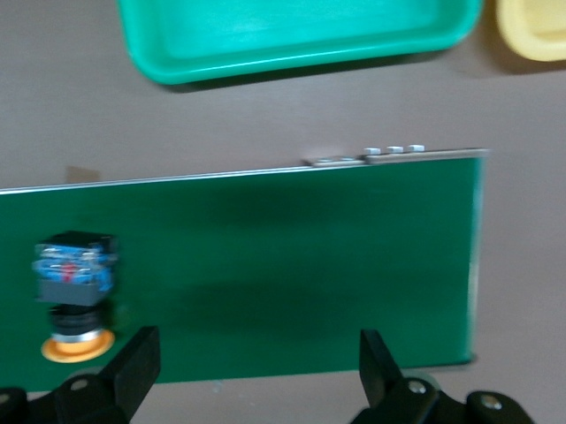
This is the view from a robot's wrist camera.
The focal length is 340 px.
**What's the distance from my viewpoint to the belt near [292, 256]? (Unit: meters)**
It's 0.229 m away.

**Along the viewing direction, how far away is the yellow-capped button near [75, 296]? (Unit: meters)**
About 0.214 m from the camera.

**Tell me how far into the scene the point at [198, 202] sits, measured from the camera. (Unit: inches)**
The depth is 8.7 in.

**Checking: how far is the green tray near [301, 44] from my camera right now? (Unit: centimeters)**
26.1 cm from the camera.

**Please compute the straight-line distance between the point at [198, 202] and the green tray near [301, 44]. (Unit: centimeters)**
Best guess: 14.6 cm.

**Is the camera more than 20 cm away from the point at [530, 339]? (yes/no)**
Yes

